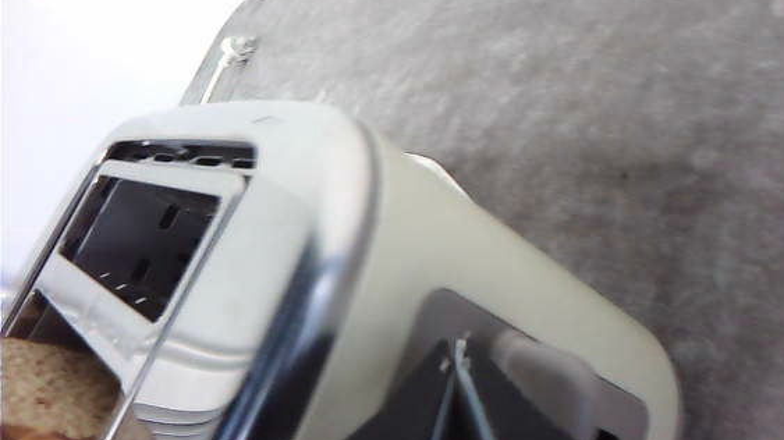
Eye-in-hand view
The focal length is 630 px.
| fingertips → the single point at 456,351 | 0.007 m |
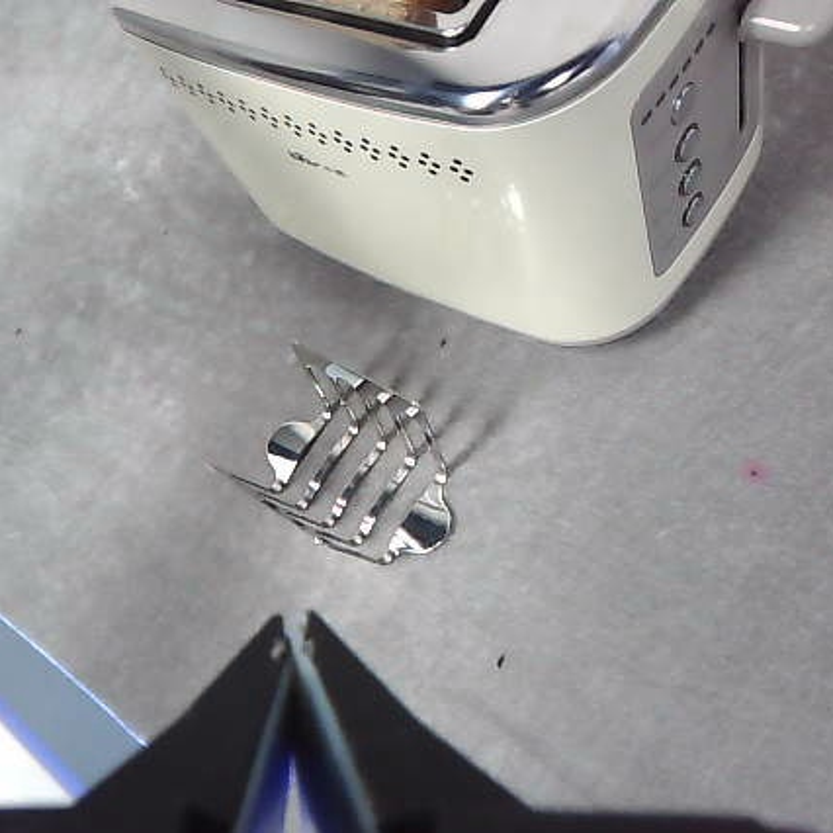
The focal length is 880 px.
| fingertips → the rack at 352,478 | 0.327 m |
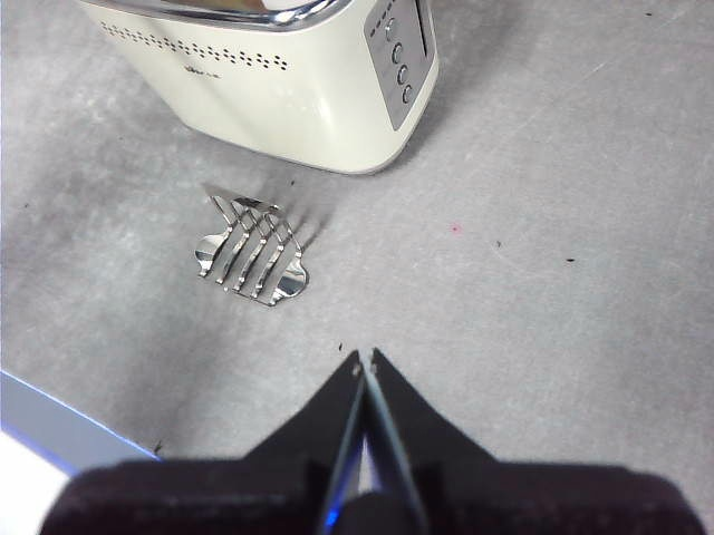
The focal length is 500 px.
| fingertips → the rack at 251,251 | 0.338 m |
